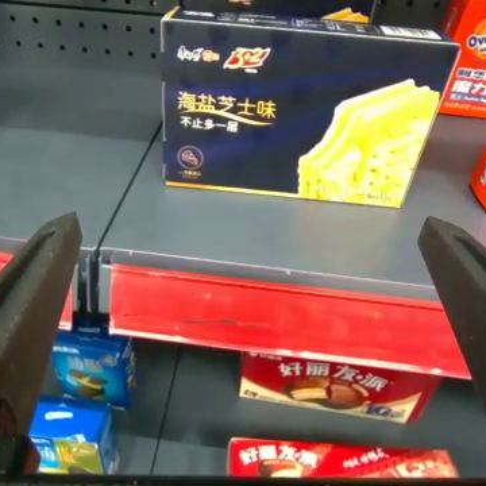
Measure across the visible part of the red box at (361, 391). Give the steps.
Physical size ≈ 26.7 cm
Edge pixels: (241, 375), (429, 400)
Size in pixels = √((429 - 241)² + (400 - 375)²) = 190 px
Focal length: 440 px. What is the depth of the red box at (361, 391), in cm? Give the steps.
Distance from the camera = focal length × physical size / size in pixels = 440 × 26.7 / 190 = 61.8 cm
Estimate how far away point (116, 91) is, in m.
0.450
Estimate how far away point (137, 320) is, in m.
0.270
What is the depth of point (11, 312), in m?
0.085
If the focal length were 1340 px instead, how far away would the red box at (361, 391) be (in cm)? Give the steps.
Distance from the camera = focal length × physical size / size in pixels = 1340 × 26.7 / 190 = 188.3 cm
